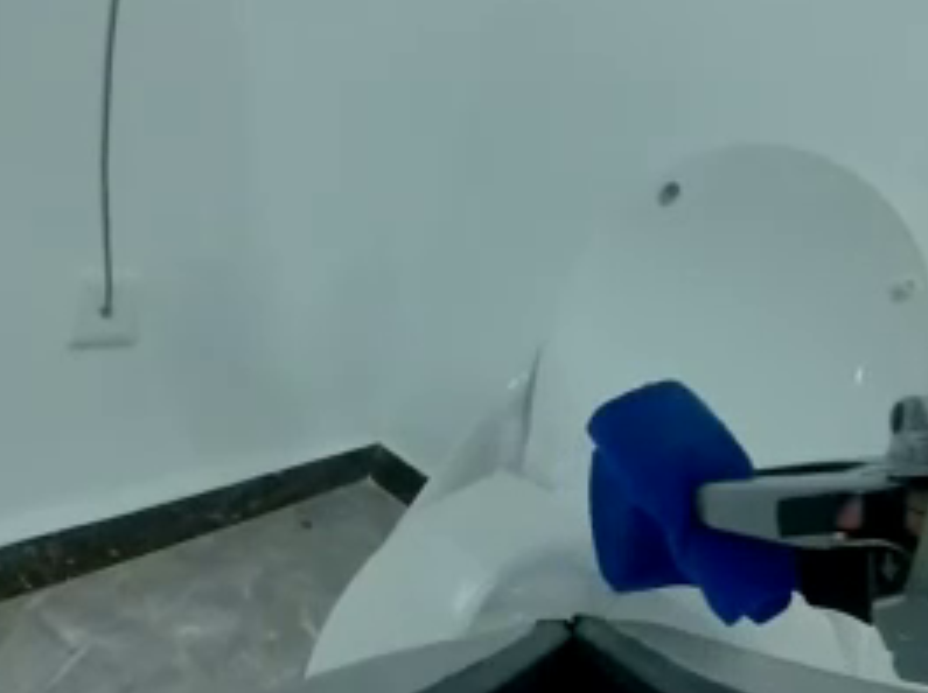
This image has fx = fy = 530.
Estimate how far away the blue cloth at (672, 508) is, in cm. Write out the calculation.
True span: about 13.4 cm
Edge pixels: (620, 397), (725, 622)
Span in the image = sqrt((725 - 620)^2 + (622 - 397)^2) = 248 px
Depth = focal length * true span / span in the image = 530 * 13.4 / 248 = 28.6 cm
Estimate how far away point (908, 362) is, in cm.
44.4
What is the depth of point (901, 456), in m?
0.220
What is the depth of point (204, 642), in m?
0.625
